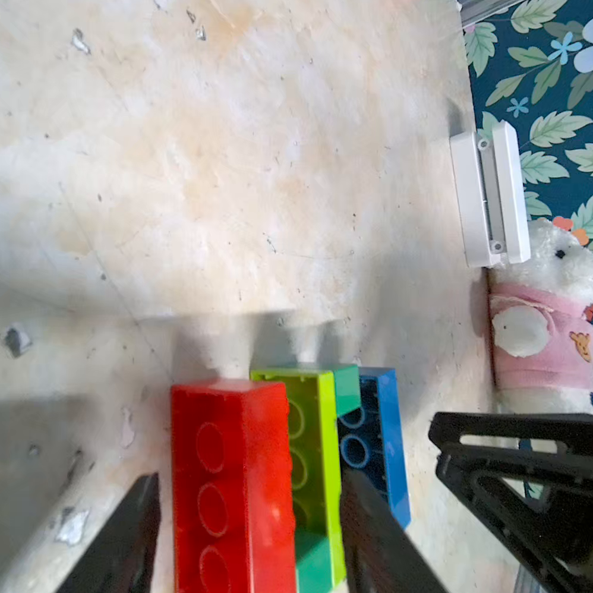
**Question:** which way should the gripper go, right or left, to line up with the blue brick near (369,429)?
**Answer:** right

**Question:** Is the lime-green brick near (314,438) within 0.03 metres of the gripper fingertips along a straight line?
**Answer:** Nope

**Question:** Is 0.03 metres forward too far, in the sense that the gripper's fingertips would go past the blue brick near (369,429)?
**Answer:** Nope

